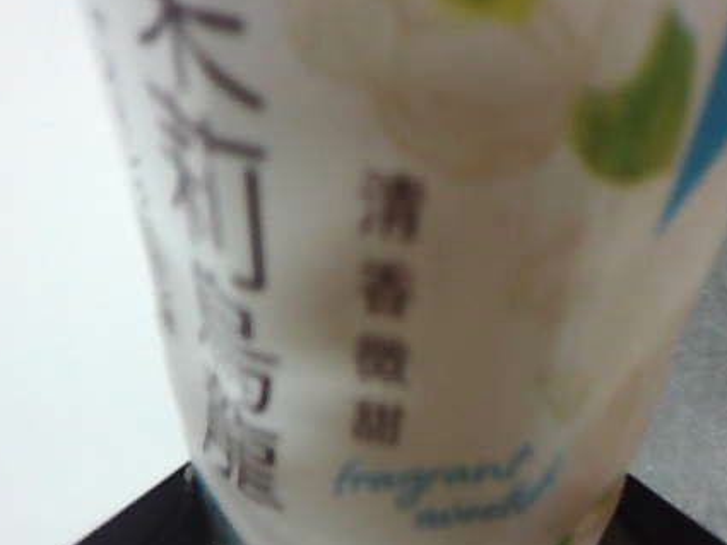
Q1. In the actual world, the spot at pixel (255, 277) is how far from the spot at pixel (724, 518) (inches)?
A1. I'd say 12.3 in.

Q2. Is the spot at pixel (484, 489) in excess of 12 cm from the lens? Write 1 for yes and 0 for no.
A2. 0

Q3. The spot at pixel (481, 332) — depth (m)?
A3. 0.063 m or so.

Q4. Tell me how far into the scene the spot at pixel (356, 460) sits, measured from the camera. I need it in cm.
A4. The depth is 7.2 cm.

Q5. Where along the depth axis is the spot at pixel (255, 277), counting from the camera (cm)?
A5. Roughly 6.3 cm from the viewpoint.

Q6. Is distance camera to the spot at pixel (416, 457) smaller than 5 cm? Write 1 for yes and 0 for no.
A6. 0

